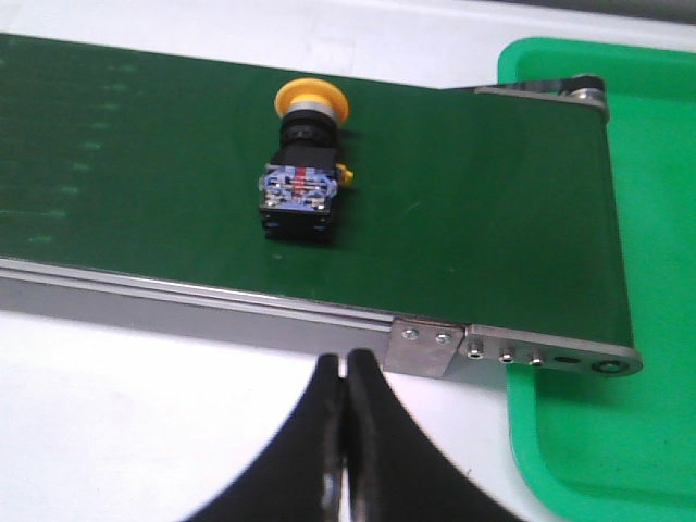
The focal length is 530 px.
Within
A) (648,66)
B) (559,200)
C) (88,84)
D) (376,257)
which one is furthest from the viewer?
(648,66)

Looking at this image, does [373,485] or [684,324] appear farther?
[684,324]

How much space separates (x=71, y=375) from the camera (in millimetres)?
299

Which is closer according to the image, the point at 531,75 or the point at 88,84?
the point at 88,84

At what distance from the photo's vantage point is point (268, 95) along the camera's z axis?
31.4 cm

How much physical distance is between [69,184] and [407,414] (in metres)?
0.251

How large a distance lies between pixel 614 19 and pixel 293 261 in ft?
1.277

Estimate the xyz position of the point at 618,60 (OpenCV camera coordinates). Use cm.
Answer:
(20.2, -13.9, 39.9)

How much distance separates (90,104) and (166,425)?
0.600 ft

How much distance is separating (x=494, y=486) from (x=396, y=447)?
0.235 metres

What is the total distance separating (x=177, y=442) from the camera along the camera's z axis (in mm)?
284

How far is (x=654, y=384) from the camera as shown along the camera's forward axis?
305mm

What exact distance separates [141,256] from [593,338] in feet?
0.703

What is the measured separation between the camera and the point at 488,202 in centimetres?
28.2

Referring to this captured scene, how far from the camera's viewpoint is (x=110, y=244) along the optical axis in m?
0.262

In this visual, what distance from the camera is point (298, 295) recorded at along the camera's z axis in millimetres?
253

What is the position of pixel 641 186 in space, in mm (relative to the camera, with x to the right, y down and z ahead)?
(208, -44, 380)

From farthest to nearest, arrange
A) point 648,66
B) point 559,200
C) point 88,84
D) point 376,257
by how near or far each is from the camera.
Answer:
point 648,66 → point 88,84 → point 559,200 → point 376,257

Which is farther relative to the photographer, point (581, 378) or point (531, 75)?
point (531, 75)

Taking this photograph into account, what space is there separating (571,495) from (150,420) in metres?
0.213

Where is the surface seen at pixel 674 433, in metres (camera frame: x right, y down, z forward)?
(0.178, 0.100, 0.291)

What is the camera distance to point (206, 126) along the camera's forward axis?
0.301 meters

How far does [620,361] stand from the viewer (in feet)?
0.805
